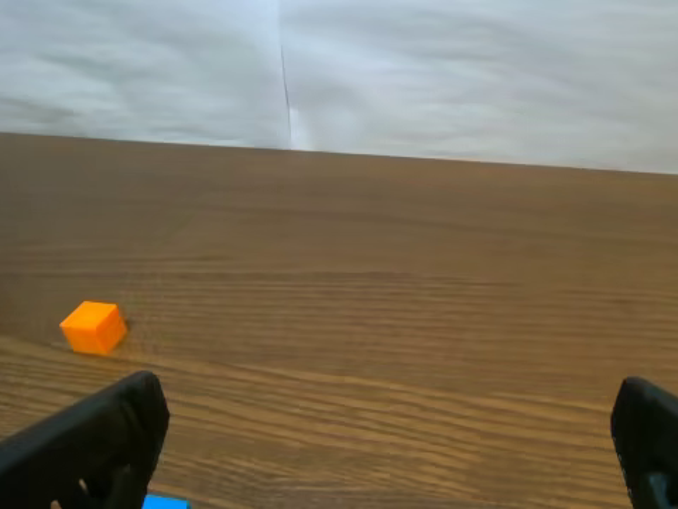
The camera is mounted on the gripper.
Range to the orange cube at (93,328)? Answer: Approximately 31.7 cm.
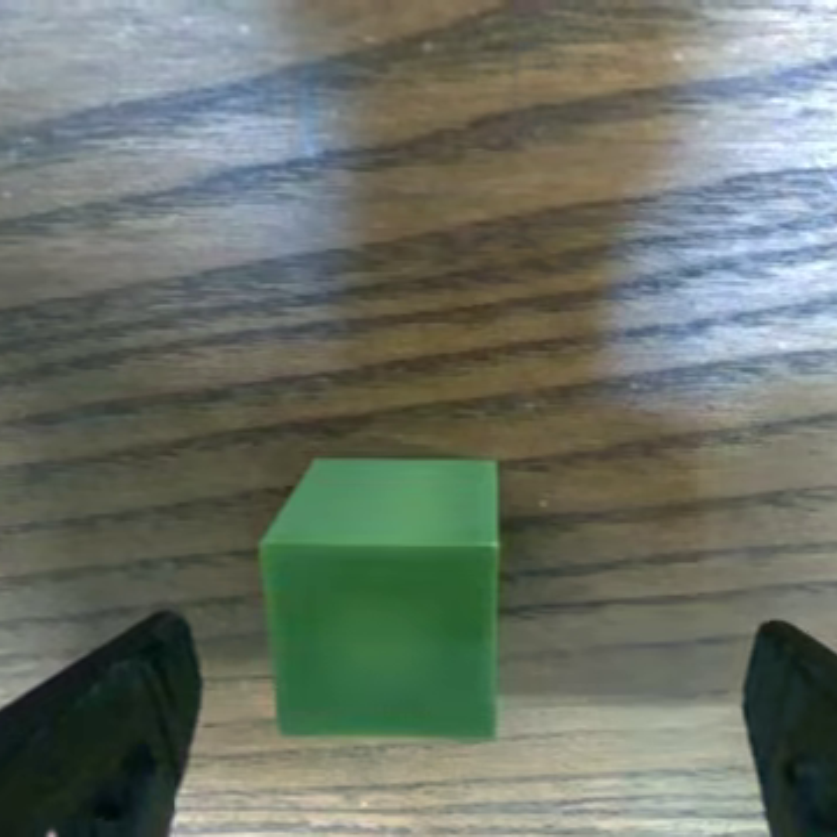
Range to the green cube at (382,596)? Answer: Approximately 8.5 cm.
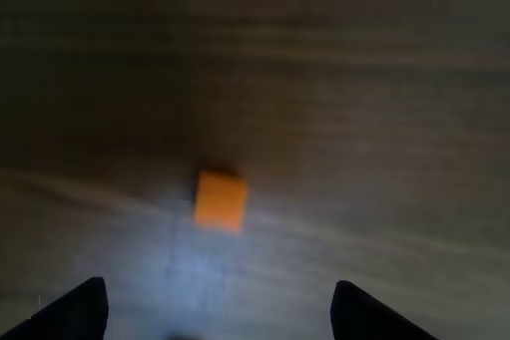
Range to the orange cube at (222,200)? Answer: Approximately 17.4 cm.
